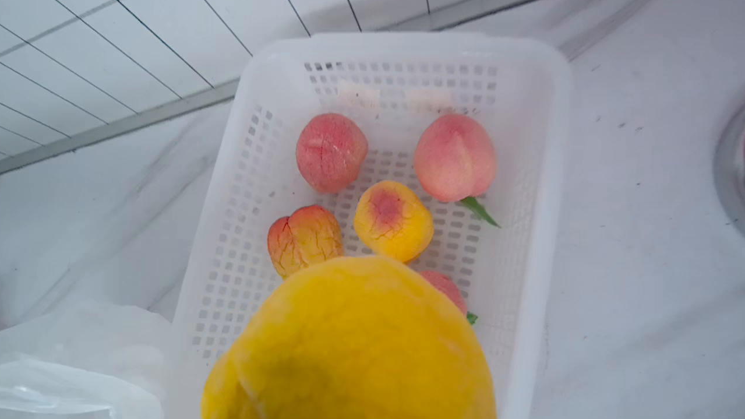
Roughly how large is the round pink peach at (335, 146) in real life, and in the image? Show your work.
True span ≈ 6.8 cm
Edge pixels: (304, 178), (357, 125)
Span in the image = √((357 - 304)² + (178 - 125)²) = 75 px
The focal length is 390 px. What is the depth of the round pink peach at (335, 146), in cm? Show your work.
Distance from the camera = focal length × true span / span in the image = 390 × 6.8 / 75 = 35.4 cm
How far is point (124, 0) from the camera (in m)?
0.39
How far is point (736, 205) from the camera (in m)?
0.29
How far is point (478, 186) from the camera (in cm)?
31.6
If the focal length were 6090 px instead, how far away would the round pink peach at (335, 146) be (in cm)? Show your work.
Distance from the camera = focal length × true span / span in the image = 6090 × 6.8 / 75 = 552.2 cm
